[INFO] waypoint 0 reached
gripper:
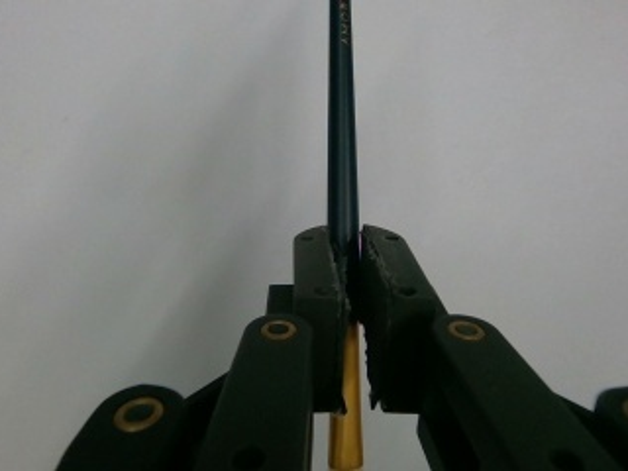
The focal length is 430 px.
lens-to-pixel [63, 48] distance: 18.4 centimeters.
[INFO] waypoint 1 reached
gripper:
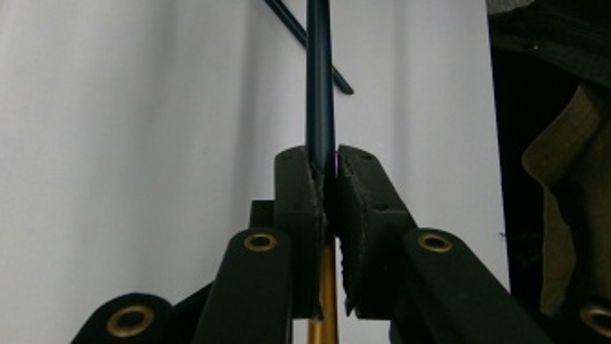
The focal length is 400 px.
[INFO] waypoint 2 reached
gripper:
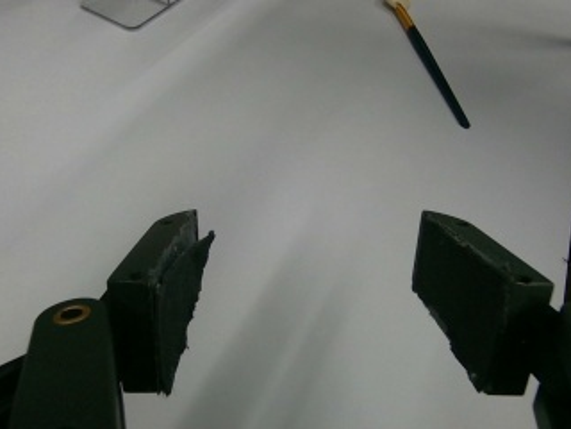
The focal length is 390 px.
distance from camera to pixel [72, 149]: 22.7 centimeters.
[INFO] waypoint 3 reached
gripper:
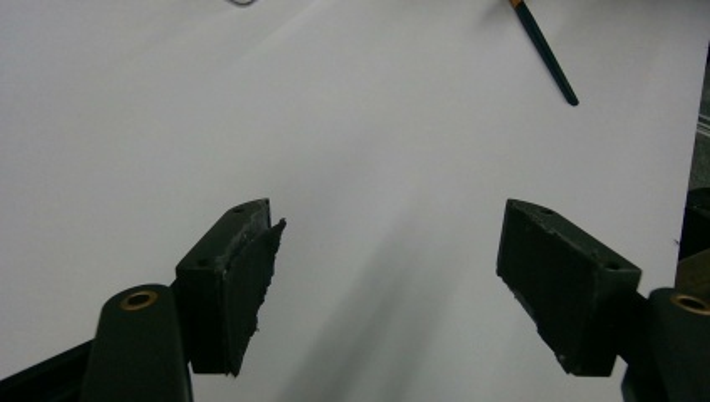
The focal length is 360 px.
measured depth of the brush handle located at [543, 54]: 27.0 centimeters.
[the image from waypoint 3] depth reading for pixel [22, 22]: 26.4 centimeters.
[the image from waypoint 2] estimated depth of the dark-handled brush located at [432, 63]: 29.9 centimeters.
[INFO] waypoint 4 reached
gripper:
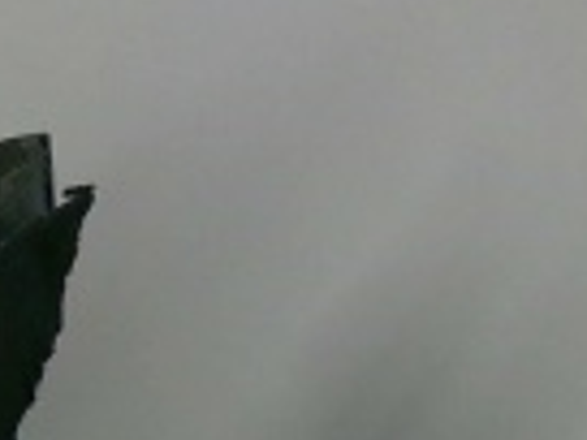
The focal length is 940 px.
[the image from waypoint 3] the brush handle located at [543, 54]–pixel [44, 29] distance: 36.6 centimeters.
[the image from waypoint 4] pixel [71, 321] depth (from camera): 18.6 centimeters.
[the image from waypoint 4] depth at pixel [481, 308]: 19.2 centimeters.
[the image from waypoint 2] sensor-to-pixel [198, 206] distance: 21.6 centimeters.
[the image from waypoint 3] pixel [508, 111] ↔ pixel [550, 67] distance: 5.9 centimeters.
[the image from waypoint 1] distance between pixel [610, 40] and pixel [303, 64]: 26.1 centimeters.
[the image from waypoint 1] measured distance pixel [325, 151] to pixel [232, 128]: 12.9 centimeters.
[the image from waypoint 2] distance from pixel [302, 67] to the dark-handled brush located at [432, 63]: 10.1 centimeters.
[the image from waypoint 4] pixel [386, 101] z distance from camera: 21.6 centimeters.
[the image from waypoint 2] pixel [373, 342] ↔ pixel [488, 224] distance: 10.5 centimeters.
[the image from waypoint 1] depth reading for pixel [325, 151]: 9.2 centimeters.
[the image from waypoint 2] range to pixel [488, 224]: 23.1 centimeters.
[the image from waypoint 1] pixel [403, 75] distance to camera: 21.6 centimeters.
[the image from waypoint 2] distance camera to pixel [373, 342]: 18.7 centimeters.
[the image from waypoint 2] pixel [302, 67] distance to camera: 28.8 centimeters.
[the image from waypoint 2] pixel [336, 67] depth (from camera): 29.2 centimeters.
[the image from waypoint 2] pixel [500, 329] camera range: 7.2 centimeters.
